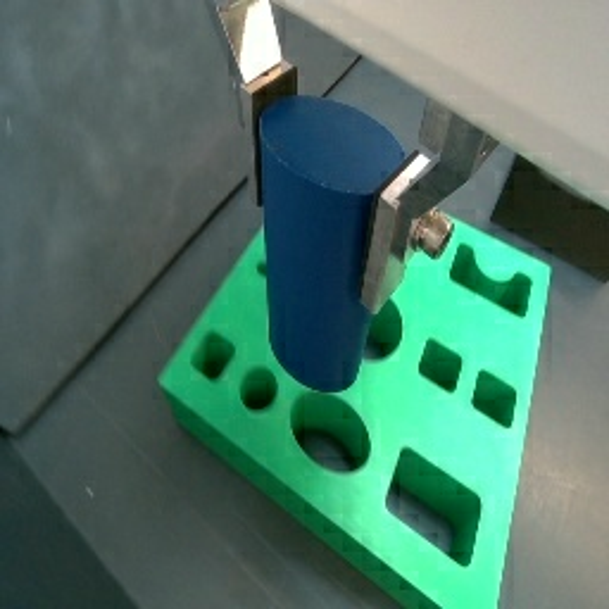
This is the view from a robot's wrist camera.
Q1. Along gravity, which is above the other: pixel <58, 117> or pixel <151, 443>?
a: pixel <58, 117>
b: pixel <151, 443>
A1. a

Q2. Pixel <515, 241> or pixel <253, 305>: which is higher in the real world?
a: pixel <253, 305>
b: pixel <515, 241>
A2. a

